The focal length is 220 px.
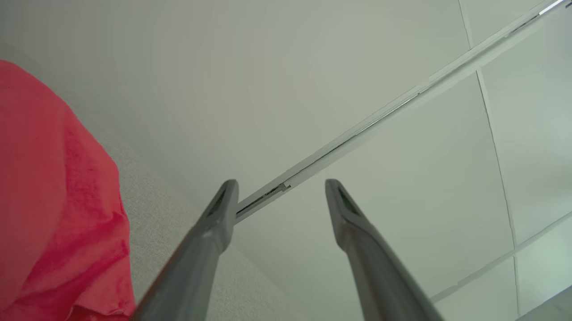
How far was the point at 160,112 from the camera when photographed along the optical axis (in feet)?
2.043

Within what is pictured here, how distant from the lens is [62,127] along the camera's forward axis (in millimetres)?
180

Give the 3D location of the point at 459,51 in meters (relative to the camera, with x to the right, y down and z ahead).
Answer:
(0.557, -0.380, 0.681)

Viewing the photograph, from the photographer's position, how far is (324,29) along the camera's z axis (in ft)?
2.010

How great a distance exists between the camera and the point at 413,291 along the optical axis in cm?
5.5

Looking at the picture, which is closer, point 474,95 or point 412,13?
point 412,13

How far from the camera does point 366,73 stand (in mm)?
676

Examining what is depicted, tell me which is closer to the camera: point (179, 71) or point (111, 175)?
point (111, 175)

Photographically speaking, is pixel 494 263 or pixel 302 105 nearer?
pixel 302 105

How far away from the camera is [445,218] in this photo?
3.079ft

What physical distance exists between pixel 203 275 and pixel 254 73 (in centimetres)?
64.2

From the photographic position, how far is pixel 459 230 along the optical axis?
97.6 centimetres

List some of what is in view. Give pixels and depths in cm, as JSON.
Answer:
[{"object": "garment", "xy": [54, 205], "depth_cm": 15.3}]

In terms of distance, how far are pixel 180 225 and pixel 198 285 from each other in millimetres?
336

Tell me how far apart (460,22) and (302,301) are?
121.7 centimetres

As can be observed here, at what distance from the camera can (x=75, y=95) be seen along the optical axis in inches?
22.42

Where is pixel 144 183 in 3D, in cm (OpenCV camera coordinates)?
(-23.3, 2.3, 35.6)

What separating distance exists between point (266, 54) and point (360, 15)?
0.292 meters
